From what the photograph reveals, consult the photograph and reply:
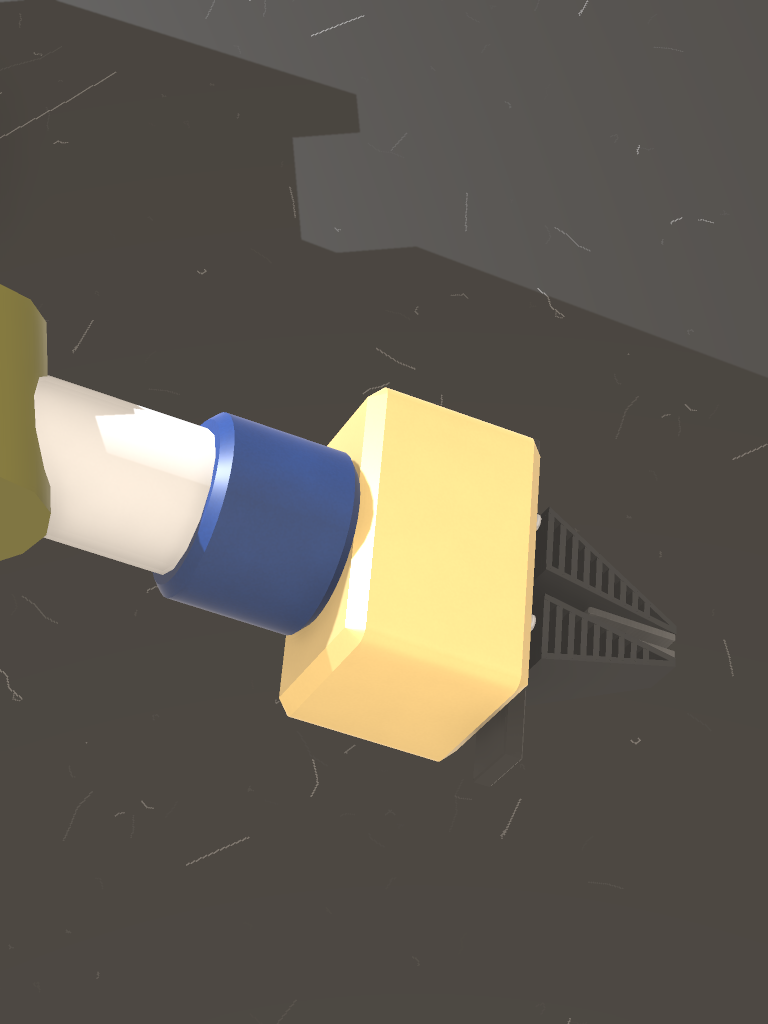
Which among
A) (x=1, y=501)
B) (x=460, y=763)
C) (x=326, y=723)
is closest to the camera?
(x=1, y=501)

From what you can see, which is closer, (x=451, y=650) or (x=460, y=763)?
(x=451, y=650)

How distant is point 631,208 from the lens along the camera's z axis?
1126 mm

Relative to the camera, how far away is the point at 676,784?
3.305 ft

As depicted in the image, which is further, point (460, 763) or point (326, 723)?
point (460, 763)

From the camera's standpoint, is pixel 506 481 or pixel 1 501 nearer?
pixel 1 501

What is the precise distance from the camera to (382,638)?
0.75 meters

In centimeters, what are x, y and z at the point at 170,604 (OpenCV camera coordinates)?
(-8.0, 3.5, 104.4)

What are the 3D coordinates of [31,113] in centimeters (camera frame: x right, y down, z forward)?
(-14.6, -16.5, 115.2)

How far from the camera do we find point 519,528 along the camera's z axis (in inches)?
30.92

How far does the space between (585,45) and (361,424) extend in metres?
0.42

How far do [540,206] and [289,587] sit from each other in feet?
1.33

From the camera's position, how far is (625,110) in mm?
1149

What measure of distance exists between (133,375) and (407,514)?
0.34m

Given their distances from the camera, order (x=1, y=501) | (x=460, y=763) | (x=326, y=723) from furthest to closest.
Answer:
1. (x=460, y=763)
2. (x=326, y=723)
3. (x=1, y=501)

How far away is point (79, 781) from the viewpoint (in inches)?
39.79

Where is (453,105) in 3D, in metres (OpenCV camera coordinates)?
(0.029, -0.168, 1.151)

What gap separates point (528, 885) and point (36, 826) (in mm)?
178

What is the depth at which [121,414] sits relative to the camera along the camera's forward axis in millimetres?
753

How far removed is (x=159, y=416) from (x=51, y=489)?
0.04 m

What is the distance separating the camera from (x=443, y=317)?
1.10 metres

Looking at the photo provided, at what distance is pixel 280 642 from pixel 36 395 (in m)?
0.31

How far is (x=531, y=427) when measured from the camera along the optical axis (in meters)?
1.08
